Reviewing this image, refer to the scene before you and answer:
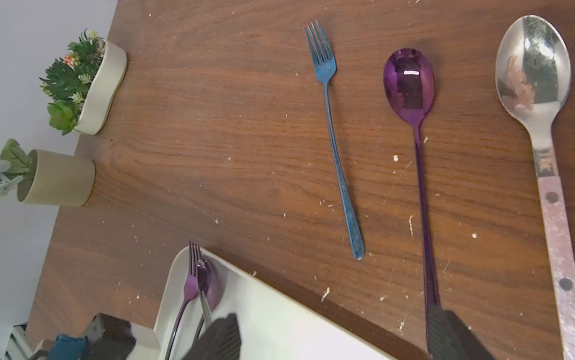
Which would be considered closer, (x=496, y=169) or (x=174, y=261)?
(x=496, y=169)

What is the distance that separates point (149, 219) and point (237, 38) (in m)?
0.26

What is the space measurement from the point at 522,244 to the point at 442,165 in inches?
2.66

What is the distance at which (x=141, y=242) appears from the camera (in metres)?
0.47

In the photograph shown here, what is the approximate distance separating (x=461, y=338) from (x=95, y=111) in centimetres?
67.5

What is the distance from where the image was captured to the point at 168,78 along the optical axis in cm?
49.6

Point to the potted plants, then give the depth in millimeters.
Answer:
(82, 86), 580 millimeters

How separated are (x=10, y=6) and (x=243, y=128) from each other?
0.60m

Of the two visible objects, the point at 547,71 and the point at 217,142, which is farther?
the point at 217,142

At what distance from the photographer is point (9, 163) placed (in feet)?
1.68

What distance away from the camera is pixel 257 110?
13.95 inches

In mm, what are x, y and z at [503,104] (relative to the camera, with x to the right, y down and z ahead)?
(151, -49, 200)

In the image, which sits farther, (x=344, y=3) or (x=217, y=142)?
(x=217, y=142)

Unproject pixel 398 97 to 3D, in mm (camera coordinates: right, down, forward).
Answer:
(87, -60, 230)

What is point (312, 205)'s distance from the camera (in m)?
0.29

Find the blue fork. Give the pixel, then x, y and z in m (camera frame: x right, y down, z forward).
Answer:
(334,148), at (0.044, -0.027, 0.274)

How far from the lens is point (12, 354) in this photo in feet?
2.22

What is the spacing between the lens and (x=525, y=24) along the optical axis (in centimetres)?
17.3

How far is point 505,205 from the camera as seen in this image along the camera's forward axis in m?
0.19
